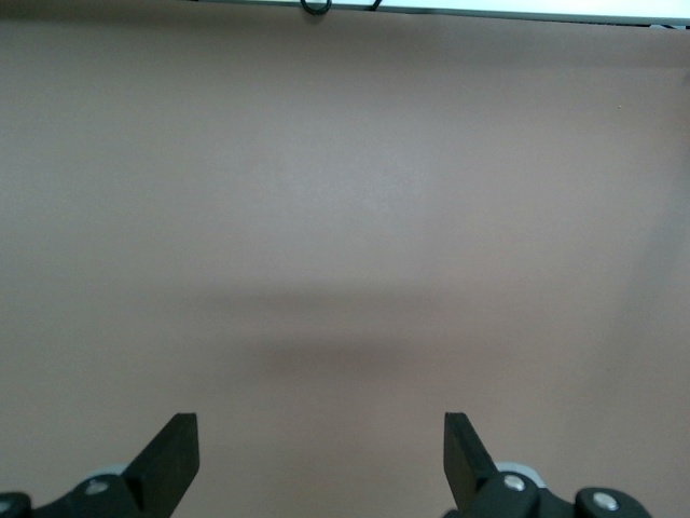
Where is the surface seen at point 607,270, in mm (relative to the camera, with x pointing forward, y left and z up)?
(566, -354, -9)

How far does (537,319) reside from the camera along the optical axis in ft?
1.86

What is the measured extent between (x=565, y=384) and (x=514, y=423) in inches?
3.49

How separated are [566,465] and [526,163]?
0.43m

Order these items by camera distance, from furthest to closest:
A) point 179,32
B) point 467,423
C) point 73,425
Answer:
1. point 73,425
2. point 179,32
3. point 467,423

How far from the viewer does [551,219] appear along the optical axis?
1.830ft

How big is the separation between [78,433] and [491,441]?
1.856ft

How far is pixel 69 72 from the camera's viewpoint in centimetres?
52.3

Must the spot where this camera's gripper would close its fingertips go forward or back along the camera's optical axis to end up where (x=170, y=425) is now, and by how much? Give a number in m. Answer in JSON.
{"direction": "back", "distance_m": 0.020}

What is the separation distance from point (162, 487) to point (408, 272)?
0.46 metres

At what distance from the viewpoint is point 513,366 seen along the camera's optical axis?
0.57 meters

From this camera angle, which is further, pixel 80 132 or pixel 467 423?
pixel 80 132

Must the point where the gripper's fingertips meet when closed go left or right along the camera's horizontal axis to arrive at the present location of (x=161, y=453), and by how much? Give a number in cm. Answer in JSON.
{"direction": "left", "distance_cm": 4.5}

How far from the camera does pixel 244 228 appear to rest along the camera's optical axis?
545 mm

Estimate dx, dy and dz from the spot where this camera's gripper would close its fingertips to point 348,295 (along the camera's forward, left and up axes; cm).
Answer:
(39.3, -1.1, 2.1)

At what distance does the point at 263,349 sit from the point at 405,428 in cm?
22.4

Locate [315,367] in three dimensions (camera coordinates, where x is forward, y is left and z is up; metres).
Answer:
(0.563, 0.044, -0.140)

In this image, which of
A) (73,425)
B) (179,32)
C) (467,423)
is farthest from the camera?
(73,425)

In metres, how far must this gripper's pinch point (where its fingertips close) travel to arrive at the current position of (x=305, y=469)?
0.47

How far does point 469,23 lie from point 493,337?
41.4 cm

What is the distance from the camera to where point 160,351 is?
55.5cm

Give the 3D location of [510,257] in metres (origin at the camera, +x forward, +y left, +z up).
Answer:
(0.560, -0.218, 0.008)

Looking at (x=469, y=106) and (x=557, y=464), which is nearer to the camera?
(x=469, y=106)

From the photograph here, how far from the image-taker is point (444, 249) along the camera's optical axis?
55.6 cm

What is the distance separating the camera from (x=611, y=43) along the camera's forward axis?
54.2cm

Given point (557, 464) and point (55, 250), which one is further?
point (557, 464)

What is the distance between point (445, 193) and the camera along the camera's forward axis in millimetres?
551
